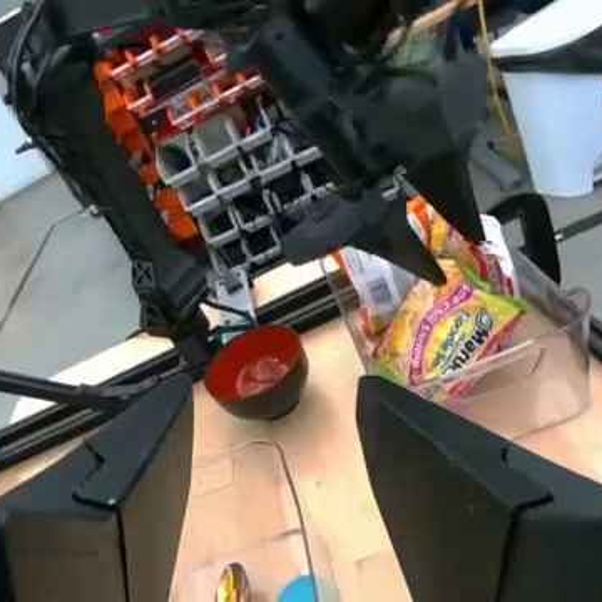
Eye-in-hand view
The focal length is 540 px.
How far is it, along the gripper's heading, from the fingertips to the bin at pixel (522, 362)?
252 millimetres
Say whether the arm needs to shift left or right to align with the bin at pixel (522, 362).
Right
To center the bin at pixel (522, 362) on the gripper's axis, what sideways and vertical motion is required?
Right by 205 millimetres, then down by 119 millimetres
